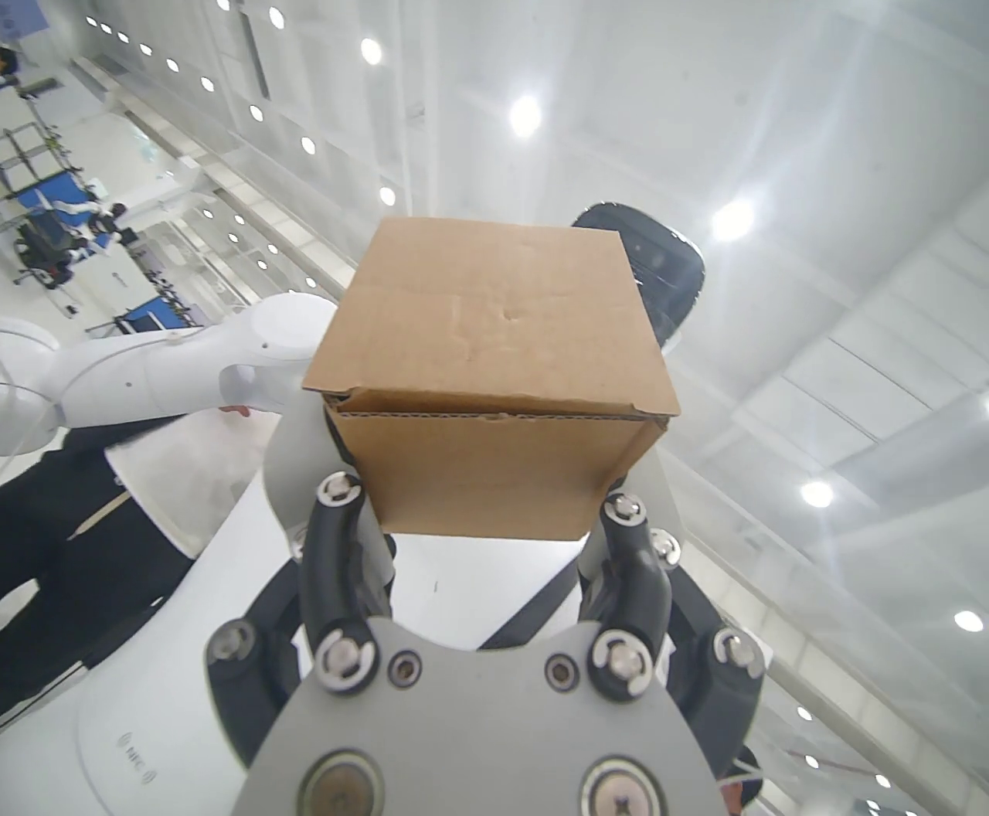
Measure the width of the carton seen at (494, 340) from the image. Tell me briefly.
Probably around 82 millimetres.

